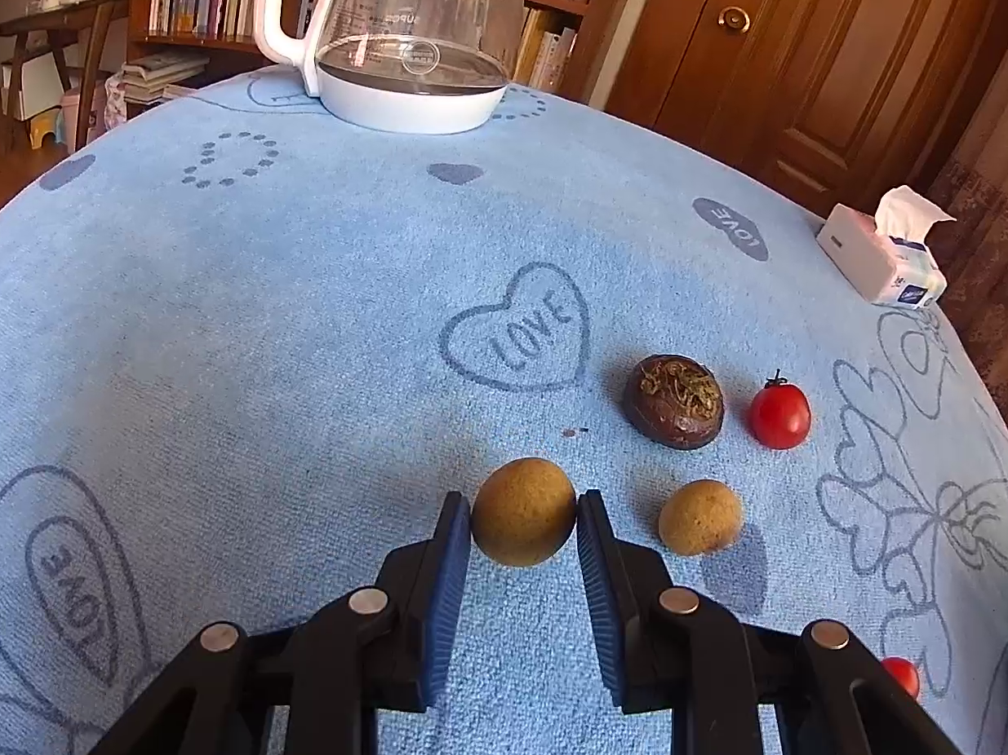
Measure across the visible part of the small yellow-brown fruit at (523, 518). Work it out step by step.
Actual size: about 2.7 cm
Endpoints: (523, 458), (523, 566)
Size in the image = 566 - 458 = 108 px
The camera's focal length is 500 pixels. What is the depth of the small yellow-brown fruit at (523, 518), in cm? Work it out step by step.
Depth = focal length * actual size / size in the image = 500 * 2.7 / 108 = 12.5 cm
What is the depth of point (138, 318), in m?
0.147
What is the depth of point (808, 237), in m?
0.396
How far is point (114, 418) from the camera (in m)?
0.123
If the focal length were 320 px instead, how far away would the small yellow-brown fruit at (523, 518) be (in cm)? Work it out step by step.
Depth = focal length * actual size / size in the image = 320 * 2.7 / 108 = 8.0 cm
